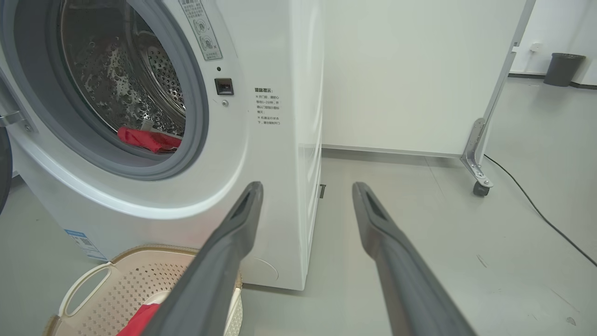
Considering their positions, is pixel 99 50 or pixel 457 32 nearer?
pixel 99 50

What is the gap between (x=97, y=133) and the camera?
411mm

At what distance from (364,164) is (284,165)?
746 millimetres

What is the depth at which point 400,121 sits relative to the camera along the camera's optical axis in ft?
2.75

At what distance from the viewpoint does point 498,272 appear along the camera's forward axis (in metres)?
0.54

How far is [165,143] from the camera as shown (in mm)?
430

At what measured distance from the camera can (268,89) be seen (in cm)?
25.7

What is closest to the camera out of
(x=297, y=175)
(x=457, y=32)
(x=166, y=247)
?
(x=297, y=175)

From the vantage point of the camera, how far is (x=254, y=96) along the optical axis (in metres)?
0.26

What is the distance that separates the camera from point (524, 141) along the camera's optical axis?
112.1cm

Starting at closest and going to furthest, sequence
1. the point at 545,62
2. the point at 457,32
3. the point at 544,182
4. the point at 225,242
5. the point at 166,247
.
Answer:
the point at 225,242 → the point at 166,247 → the point at 457,32 → the point at 544,182 → the point at 545,62

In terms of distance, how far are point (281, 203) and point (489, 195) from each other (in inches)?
32.55

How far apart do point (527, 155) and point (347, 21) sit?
1.03m

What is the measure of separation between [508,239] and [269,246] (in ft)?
2.24

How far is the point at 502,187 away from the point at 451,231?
0.36 meters

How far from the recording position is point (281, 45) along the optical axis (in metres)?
0.23

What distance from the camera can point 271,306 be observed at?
497 mm

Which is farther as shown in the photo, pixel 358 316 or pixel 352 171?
pixel 352 171

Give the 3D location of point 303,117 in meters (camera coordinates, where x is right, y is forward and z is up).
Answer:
(0.008, 0.309, 0.093)

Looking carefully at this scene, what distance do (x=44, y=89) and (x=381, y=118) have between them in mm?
887

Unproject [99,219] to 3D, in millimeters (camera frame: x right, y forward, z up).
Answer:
(-395, 444, -67)

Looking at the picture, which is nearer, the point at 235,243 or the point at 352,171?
the point at 235,243

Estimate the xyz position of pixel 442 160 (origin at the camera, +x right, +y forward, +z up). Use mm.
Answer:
(639, 989, 111)
